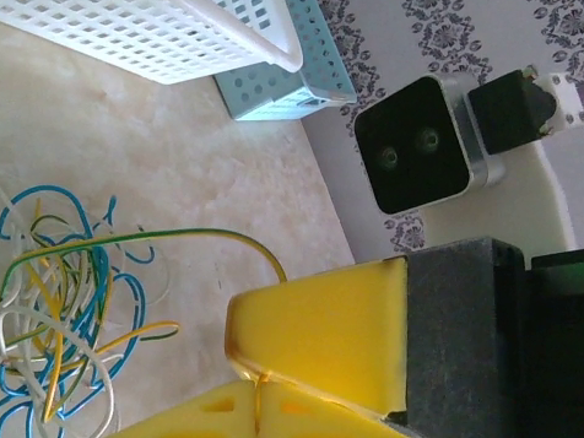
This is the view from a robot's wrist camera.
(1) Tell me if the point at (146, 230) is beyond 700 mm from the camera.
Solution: nope
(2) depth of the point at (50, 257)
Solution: about 210 mm
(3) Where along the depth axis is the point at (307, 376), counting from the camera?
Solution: about 101 mm
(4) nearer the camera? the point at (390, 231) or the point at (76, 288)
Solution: the point at (76, 288)
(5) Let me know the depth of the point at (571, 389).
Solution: about 124 mm
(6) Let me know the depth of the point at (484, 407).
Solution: about 112 mm
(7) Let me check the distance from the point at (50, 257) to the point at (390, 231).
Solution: about 552 mm
